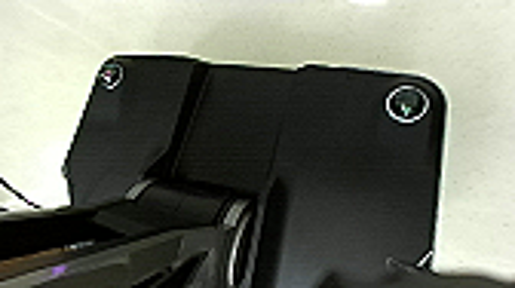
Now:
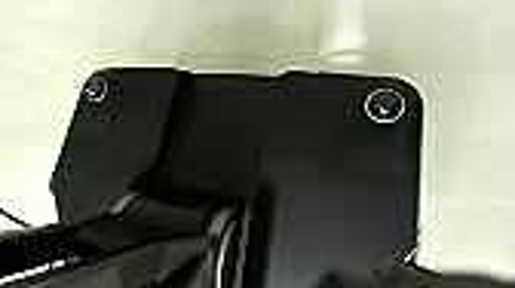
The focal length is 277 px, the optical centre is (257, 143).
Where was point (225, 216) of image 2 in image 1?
[240, 206]
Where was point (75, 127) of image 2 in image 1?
[90, 109]
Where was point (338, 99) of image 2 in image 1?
[358, 95]
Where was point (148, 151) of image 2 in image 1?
[162, 140]
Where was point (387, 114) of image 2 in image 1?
[409, 113]
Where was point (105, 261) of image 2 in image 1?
[123, 246]
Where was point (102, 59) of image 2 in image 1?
[118, 46]
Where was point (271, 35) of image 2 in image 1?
[288, 27]
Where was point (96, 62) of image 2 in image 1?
[112, 49]
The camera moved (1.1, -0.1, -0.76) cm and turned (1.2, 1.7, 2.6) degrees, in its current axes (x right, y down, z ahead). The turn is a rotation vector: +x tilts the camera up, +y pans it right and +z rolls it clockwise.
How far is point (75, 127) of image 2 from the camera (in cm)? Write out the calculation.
Match in image 1: (90, 109)
Lens distortion: small
With the camera's turn undone = (90, 109) rotated by (-1.2, -1.7, -2.6) degrees = (78, 122)
Disparity in y = 122 - 127 = -5 px, too small to triangulate
Depth by eye ≈ 55.9 cm
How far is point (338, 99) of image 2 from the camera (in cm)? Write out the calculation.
Match in image 1: (358, 95)
Lens distortion: small
With the camera's turn undone = (358, 95) rotated by (-1.2, -1.7, -2.6) degrees = (346, 97)
Disparity in x = 346 - 338 = 8 px, too small to triangulate
Depth by eye ≈ 43.0 cm
